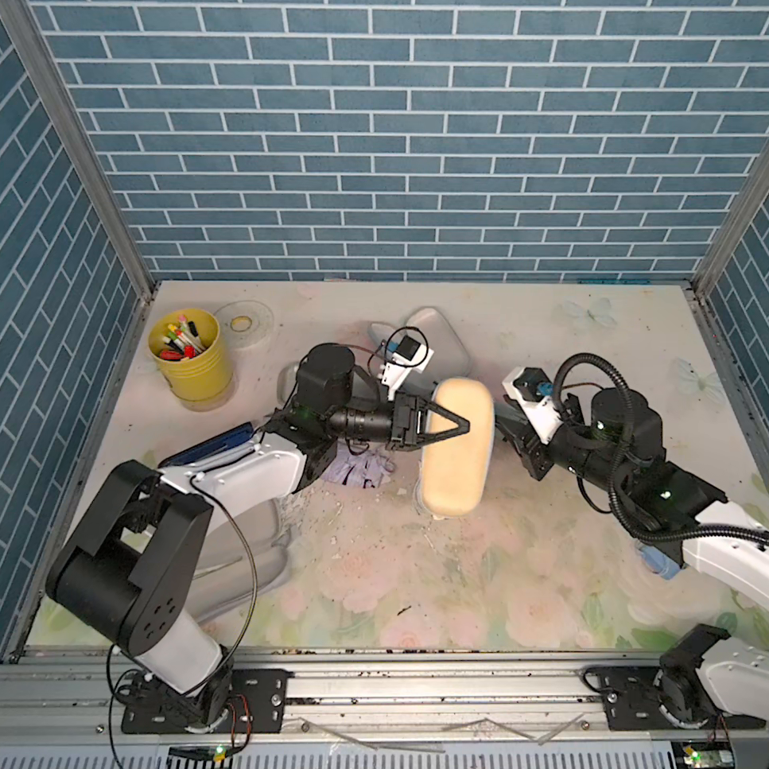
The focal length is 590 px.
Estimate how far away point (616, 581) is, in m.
0.858
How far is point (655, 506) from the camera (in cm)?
58.7
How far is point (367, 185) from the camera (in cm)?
108.6
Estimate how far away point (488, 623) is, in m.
0.820
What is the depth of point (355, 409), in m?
0.731
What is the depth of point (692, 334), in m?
1.173
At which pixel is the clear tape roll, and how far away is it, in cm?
(242, 324), 116.8 cm
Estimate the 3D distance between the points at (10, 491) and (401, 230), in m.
0.780
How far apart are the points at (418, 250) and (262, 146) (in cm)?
36.7
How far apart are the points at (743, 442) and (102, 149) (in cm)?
122.2
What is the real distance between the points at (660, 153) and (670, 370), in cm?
39.8
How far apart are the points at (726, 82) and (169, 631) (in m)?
1.069
